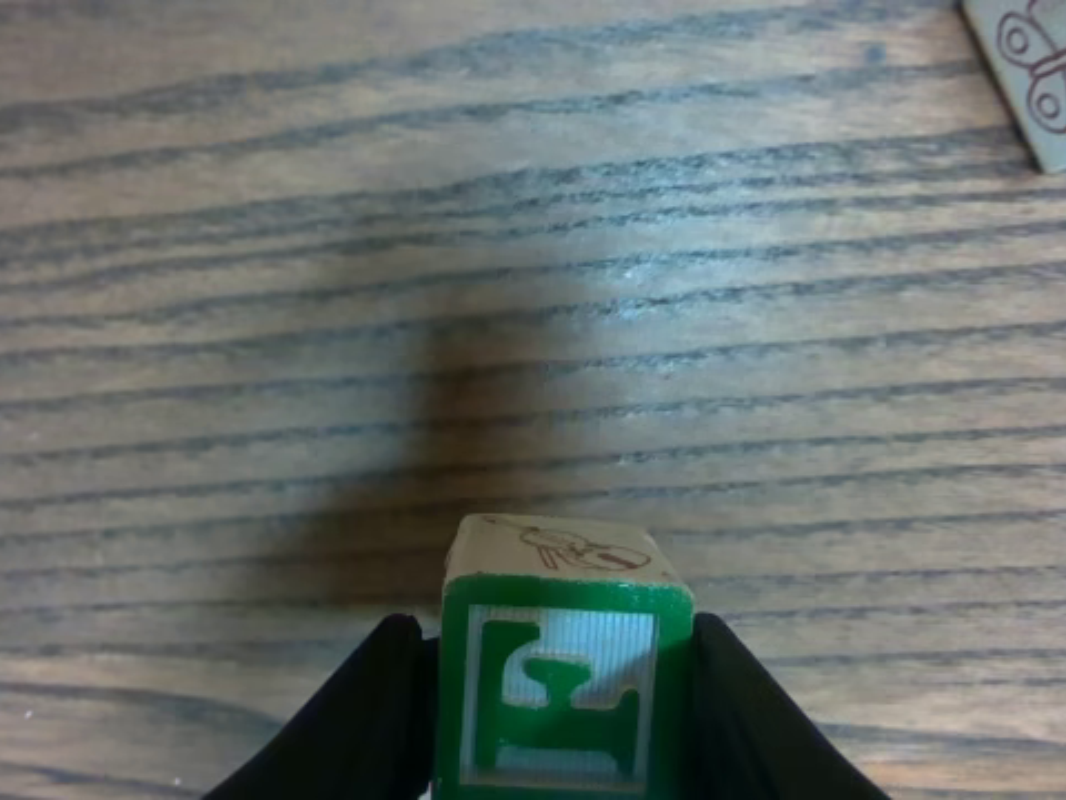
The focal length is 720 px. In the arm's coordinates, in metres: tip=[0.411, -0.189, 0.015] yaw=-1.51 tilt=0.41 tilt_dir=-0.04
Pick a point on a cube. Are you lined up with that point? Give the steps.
Cube: at (567, 601)
Spot straight below the gripper: (525, 656)
Error right in the picture ≈ 0.005 m
Error up in the picture ≈ 0.013 m
Picture right, in the arm's axes = (cos(yaw), sin(yaw)) = (cos(-1.51), sin(-1.51)) = (0.061, -0.998)
Picture up, in the arm's axes = (-sin(yaw), cos(yaw)) = (0.998, 0.061)
Move = error right × picture right + error up × picture up = 0.005 × (0.061, -0.998) + 0.013 × (0.998, 0.061) = (0.013, -0.004) m
New position = tip + move = (0.411, -0.189) + (0.013, -0.004) = (0.424, -0.193) m
Length of the move = √(0.013² + (-0.004)²) = 0.014 m
Lined up (within 0.02 m)? 0.014 < 0.02, so yes
